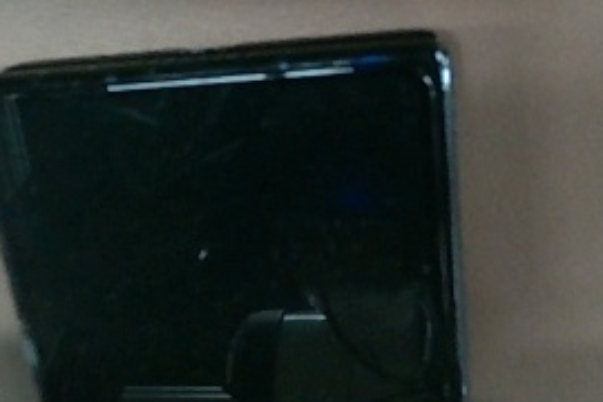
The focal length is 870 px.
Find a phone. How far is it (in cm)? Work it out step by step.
Pixel: (226, 222)
Opposite edges: (34, 373), (463, 353)
Apparent span = sqrt((463 - 34)^2 + (373 - 353)^2) = 429 px
Real span: about 6.9 cm
Depth = focal length * real span / apparent span = 870 * 6.9 / 429 = 14.0 cm
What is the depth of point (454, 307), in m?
0.135
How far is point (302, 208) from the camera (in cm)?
12.9
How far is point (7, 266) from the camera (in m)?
0.134
